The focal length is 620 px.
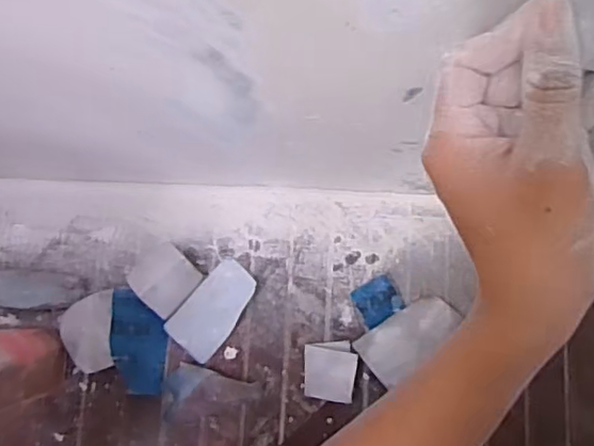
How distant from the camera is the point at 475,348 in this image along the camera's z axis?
0.891 feet

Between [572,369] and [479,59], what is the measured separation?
19.00 inches

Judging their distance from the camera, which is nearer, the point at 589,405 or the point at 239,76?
the point at 239,76

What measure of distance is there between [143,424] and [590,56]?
52.0cm

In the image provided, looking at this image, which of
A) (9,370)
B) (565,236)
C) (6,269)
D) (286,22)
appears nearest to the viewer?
(565,236)

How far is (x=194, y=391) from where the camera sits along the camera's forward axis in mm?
602

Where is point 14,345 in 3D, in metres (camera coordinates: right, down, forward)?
(-0.242, 0.105, 0.521)

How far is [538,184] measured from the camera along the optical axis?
0.240 m

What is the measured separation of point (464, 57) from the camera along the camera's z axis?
260 millimetres

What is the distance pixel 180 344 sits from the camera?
62.4 cm

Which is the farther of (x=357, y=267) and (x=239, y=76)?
(x=357, y=267)

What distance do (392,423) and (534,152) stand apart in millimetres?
143

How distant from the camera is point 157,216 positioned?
651 millimetres

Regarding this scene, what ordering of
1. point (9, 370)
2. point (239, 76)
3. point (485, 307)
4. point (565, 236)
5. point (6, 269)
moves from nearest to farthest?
1. point (565, 236)
2. point (485, 307)
3. point (239, 76)
4. point (9, 370)
5. point (6, 269)

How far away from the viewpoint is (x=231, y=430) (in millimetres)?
608

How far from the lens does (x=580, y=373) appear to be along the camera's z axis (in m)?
0.642

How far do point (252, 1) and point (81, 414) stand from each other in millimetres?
456

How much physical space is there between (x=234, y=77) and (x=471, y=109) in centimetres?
19.4

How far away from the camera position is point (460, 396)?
0.279 meters

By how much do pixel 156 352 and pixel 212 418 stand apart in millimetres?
86

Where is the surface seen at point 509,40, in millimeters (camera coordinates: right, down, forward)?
(82, -71, 248)

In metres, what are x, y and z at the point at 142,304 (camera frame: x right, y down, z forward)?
(-0.152, 0.080, 0.607)

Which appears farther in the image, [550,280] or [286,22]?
[286,22]
